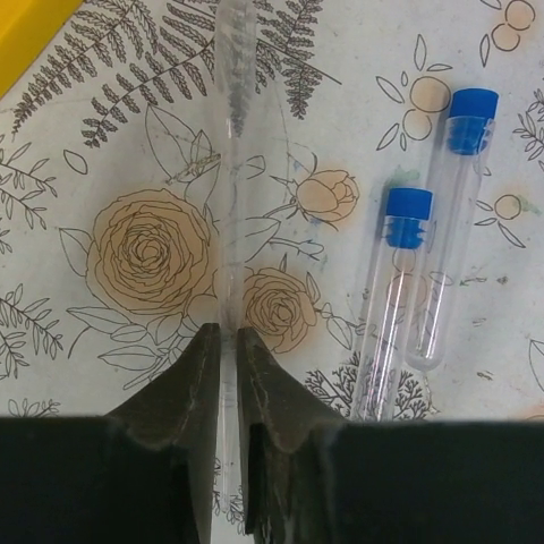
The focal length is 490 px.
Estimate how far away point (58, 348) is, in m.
0.15
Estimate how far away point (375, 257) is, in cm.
15.3
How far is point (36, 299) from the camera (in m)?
0.15
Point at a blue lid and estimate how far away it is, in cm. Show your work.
Pixel: (408, 201)
Endpoints: (387, 200), (431, 206)
Apparent size = sqrt((431 - 387)^2 + (206 - 200)^2) = 44 px
Actual size: about 1.3 cm
Depth = focal length * actual size / apparent size = 490 * 1.3 / 44 = 14.5 cm
